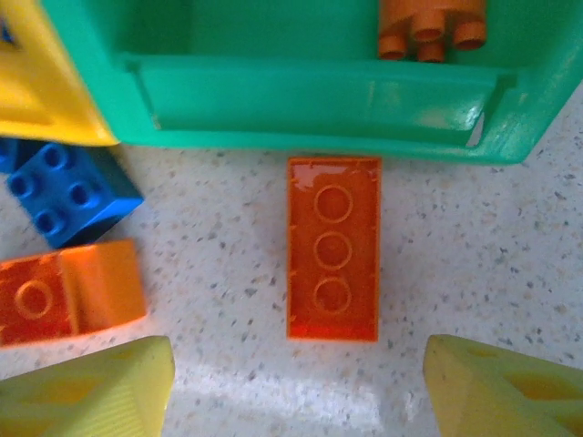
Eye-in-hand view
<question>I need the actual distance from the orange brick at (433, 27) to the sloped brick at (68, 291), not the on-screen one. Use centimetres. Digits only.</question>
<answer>14.2</answer>
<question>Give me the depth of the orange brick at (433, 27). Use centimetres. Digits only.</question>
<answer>9.7</answer>
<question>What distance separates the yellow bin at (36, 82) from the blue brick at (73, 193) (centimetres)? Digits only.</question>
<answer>3.9</answer>
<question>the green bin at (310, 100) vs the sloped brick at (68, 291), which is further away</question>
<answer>sloped brick</answer>
